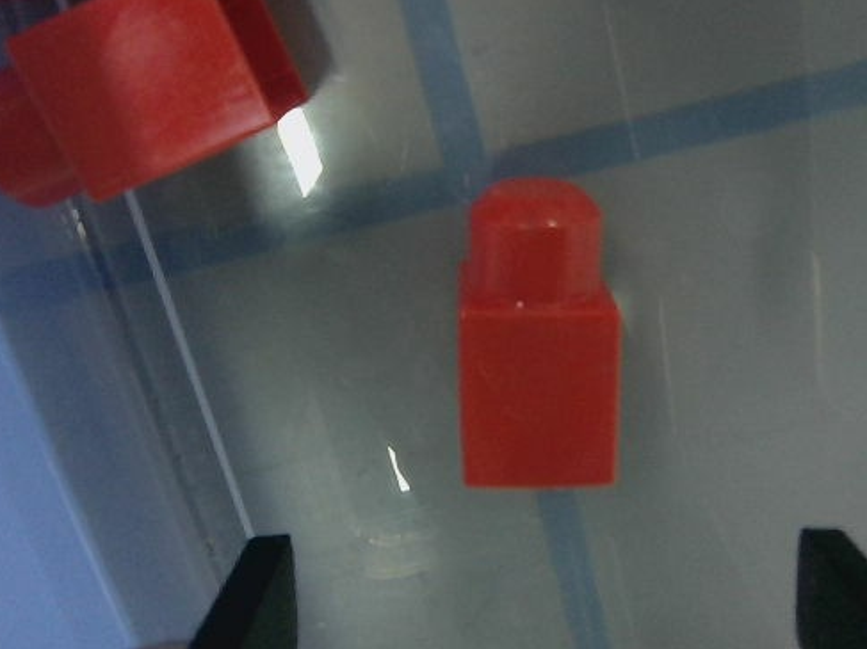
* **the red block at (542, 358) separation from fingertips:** 0.038 m
